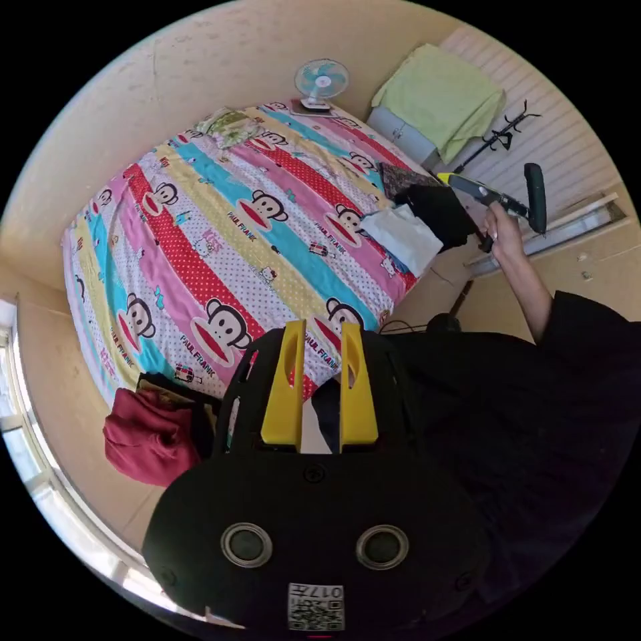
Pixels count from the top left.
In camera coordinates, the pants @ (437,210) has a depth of 688 millimetres.
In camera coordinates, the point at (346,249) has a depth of 666 millimetres.
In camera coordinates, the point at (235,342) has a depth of 536 millimetres.
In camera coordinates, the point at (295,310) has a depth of 589 millimetres.
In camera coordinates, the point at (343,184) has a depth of 699 millimetres.
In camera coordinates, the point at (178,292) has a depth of 501 millimetres.
